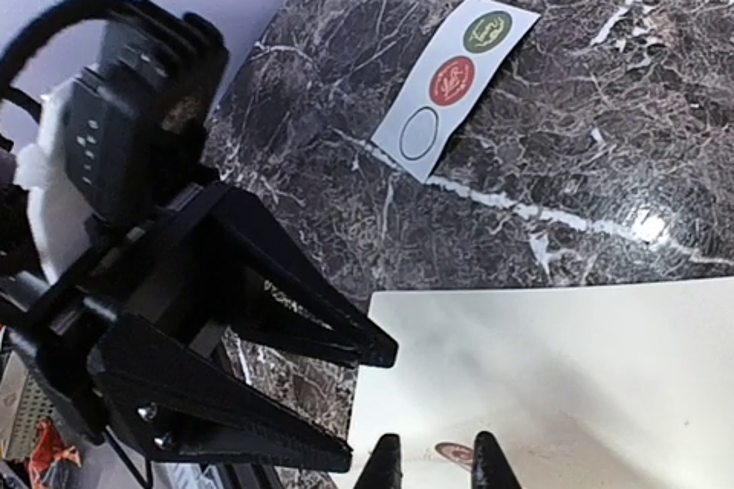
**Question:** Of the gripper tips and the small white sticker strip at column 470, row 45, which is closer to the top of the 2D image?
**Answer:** The small white sticker strip at column 470, row 45.

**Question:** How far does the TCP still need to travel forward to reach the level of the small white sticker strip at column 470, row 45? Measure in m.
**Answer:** 0.241m.

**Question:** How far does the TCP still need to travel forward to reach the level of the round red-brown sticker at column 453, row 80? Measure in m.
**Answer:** 0.231m.

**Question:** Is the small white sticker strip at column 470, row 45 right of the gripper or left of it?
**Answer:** Right.

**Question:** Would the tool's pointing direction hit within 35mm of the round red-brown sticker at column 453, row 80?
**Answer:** Yes.

